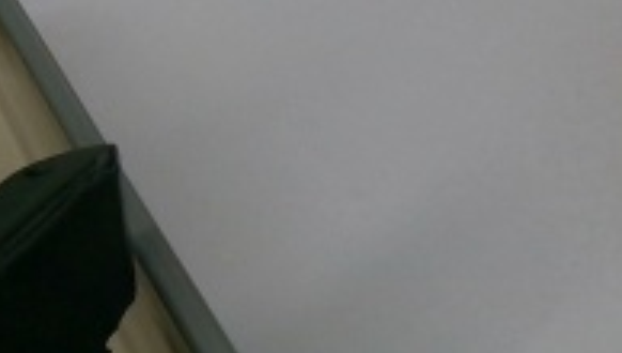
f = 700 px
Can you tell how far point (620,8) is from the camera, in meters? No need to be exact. about 0.27 meters
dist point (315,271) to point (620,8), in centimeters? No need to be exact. about 17 centimeters
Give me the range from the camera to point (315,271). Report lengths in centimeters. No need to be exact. about 20 centimeters
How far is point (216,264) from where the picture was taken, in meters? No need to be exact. about 0.20 meters
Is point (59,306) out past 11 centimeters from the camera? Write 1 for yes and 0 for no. 0
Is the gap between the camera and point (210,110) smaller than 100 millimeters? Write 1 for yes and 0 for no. 0
